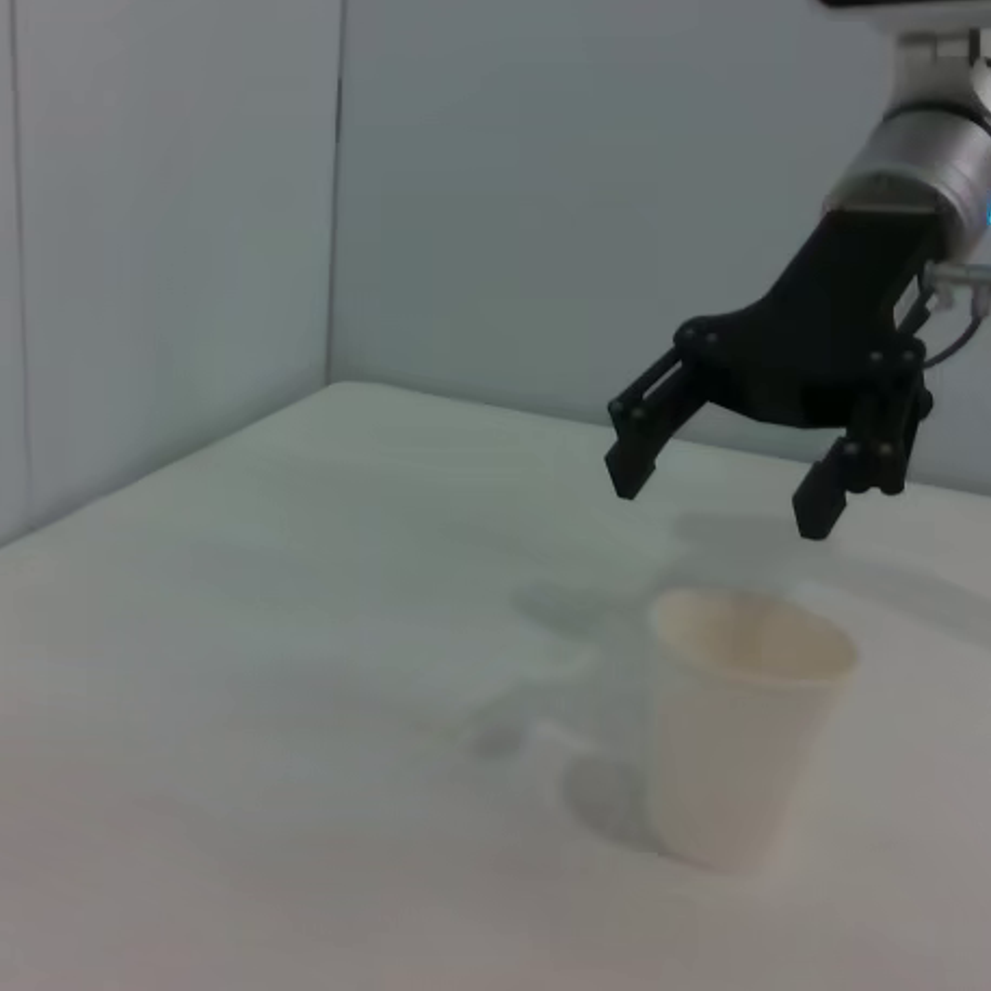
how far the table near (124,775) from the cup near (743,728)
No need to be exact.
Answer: A straight line from the table to the cup would be 22 cm long.
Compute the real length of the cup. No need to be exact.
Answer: Judging from the image, the cup is about 10 cm long.
